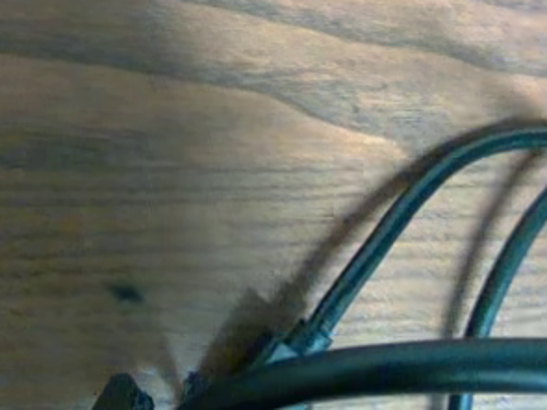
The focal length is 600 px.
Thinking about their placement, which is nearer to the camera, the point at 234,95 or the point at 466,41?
the point at 234,95

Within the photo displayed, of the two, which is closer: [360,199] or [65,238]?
[65,238]

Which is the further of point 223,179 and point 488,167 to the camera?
point 488,167

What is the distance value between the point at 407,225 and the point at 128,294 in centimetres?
6.0

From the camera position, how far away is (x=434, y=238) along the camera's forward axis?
0.136 metres

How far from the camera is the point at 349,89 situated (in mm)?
127

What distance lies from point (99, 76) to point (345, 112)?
5.1cm

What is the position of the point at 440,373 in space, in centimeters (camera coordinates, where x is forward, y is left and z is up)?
(6.5, -1.6, -1.7)

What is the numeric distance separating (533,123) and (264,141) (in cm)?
6.7

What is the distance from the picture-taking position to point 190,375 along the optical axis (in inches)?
4.39

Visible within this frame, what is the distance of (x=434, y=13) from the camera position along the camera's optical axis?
0.448 feet

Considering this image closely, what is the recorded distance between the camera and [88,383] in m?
0.104

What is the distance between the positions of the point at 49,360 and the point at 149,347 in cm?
1.8

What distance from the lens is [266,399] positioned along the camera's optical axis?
0.234 feet

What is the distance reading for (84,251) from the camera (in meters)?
0.104

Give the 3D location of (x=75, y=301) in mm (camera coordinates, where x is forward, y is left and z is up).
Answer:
(103, 35, -17)

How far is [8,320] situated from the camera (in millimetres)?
98

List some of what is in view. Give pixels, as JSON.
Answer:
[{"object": "black cable", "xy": [490, 362]}]
